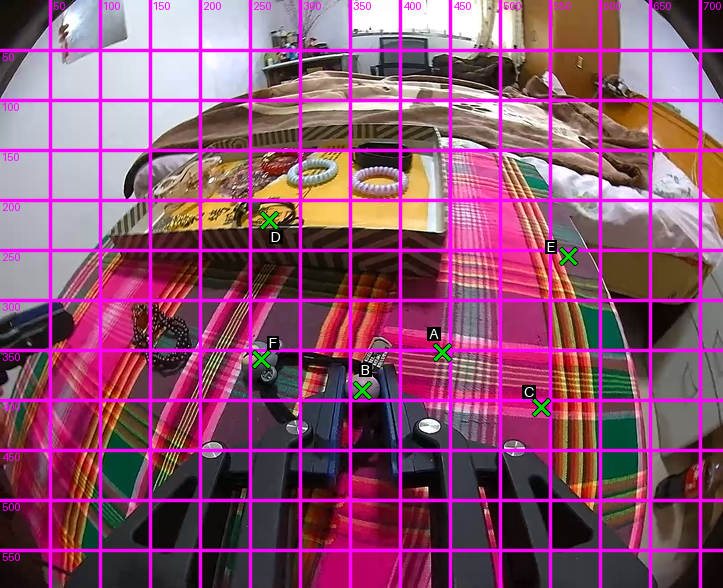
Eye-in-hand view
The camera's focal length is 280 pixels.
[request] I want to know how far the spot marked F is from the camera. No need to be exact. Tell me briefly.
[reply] Maybe 13 centimetres.
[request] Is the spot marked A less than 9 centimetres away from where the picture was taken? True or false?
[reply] False.
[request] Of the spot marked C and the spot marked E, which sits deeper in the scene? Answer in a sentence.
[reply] My answer is the spot marked E.
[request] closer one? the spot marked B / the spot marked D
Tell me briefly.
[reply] Closer: the spot marked B
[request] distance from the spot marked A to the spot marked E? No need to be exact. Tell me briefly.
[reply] Looks like 15 centimetres.
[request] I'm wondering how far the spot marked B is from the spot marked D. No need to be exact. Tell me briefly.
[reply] Around 17 centimetres, point to point.
